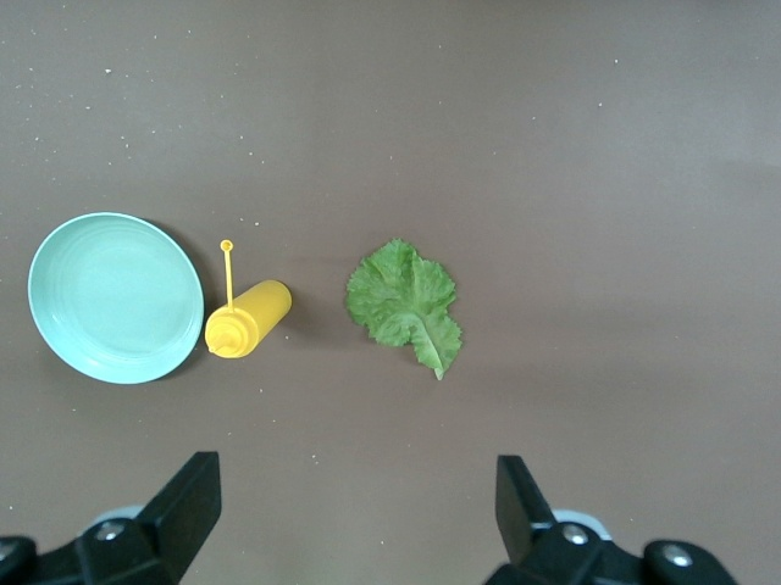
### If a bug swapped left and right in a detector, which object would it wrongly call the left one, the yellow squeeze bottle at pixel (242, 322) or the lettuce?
the lettuce

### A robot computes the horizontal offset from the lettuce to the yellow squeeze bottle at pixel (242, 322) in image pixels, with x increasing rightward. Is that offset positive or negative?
negative

